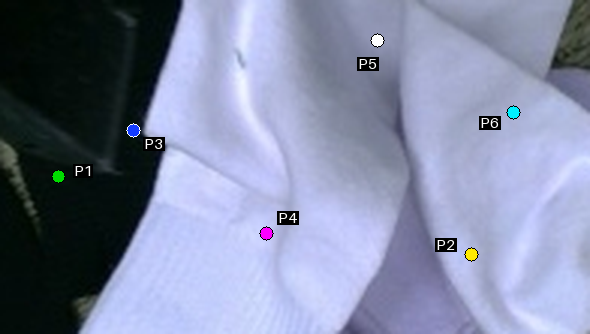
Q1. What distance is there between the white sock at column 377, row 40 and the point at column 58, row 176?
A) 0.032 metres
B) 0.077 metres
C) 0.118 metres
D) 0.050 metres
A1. C) 0.118 metres

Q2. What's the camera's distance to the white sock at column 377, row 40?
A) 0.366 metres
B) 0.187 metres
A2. B) 0.187 metres

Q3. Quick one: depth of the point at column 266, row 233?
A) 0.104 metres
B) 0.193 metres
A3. B) 0.193 metres

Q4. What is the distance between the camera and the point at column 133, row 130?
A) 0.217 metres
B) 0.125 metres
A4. A) 0.217 metres

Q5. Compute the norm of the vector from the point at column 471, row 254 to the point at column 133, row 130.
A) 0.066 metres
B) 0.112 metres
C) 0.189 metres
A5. B) 0.112 metres

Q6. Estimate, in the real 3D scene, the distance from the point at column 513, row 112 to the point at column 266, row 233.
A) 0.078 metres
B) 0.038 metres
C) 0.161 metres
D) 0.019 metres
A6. A) 0.078 metres

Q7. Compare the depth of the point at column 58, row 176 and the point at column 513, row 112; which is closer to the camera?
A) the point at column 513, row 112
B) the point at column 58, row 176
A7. A) the point at column 513, row 112

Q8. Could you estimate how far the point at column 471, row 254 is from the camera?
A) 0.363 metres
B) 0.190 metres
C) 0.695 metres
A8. B) 0.190 metres

